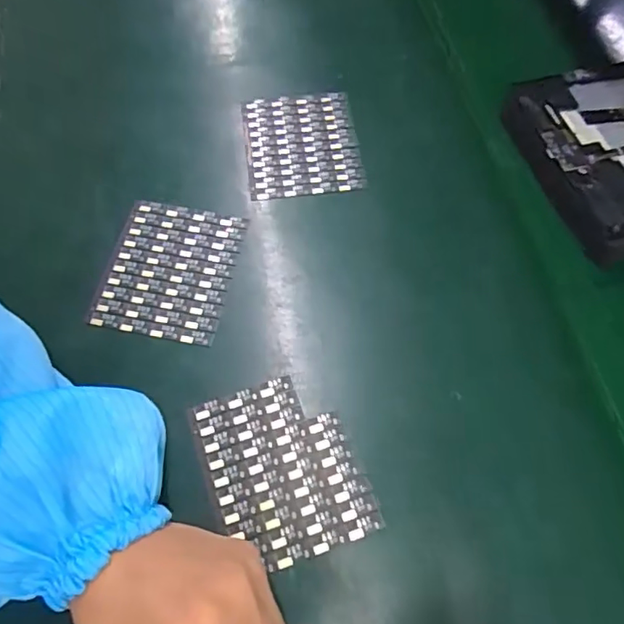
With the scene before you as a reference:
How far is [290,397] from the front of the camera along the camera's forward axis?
0.320m

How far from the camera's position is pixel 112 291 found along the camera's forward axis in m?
0.353

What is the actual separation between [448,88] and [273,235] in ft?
0.623

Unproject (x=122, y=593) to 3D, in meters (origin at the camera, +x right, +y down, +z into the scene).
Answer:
(-0.079, 0.118, 0.227)

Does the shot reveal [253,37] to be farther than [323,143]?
Yes

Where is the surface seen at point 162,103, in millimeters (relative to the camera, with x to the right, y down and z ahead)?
(-122, -170, 441)

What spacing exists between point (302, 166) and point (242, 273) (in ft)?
0.322

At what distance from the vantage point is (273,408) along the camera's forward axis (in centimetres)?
31.8

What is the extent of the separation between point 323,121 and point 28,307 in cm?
24.7

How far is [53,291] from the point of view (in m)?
0.350

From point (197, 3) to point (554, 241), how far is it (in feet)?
1.251

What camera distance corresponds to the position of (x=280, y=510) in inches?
11.55

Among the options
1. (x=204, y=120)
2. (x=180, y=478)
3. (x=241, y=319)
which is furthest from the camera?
(x=204, y=120)

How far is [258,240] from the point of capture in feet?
1.215

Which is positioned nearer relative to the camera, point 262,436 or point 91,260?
point 262,436

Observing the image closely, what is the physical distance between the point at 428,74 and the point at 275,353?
0.265m

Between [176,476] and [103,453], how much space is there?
5.2 centimetres

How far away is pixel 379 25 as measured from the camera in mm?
456

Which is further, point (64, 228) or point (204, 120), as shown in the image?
point (204, 120)

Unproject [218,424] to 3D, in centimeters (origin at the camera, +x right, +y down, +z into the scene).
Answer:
(-5.4, 6.5, 31.4)

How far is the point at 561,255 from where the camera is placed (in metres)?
0.359

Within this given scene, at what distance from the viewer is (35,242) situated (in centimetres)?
36.9

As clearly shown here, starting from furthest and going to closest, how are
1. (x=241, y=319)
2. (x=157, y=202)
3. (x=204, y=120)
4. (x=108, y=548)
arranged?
1. (x=204, y=120)
2. (x=157, y=202)
3. (x=241, y=319)
4. (x=108, y=548)
